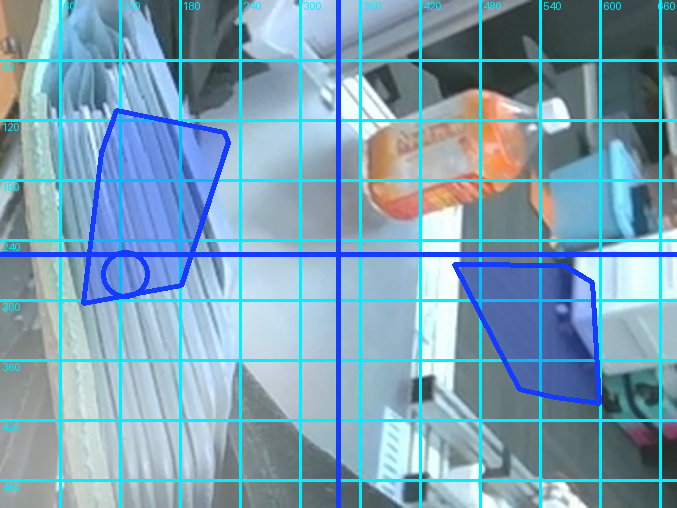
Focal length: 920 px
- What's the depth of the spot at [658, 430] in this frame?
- About 4.52 m from the camera.
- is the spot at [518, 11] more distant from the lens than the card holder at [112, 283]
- Yes
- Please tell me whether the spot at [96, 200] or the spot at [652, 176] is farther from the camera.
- The spot at [652, 176] is more distant.
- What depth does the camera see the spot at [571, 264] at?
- I'd say 4.47 m.
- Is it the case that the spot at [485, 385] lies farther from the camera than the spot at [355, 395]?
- Yes
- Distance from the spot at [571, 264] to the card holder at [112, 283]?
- roughly 4.49 m
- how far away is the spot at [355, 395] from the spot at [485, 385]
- About 2.55 m, straight-line.
